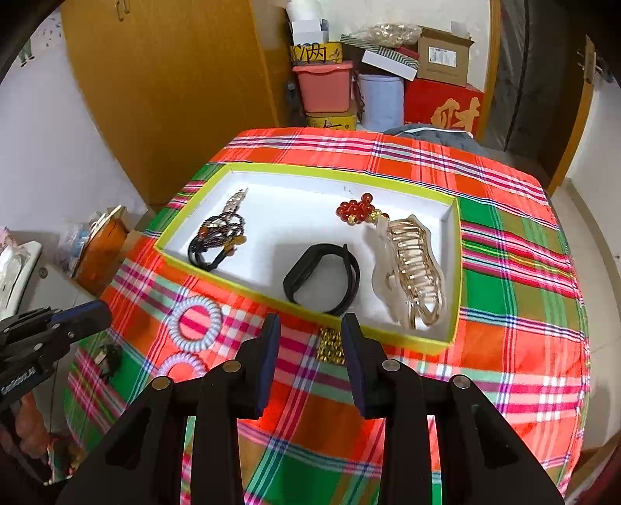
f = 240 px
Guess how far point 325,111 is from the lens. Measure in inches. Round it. About 32 inches
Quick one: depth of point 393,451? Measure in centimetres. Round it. About 4 centimetres
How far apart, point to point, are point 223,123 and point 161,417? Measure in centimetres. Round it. About 82 centimetres
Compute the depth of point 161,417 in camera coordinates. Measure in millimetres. About 50 millimetres
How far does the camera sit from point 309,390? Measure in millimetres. About 154 millimetres
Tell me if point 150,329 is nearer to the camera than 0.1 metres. No
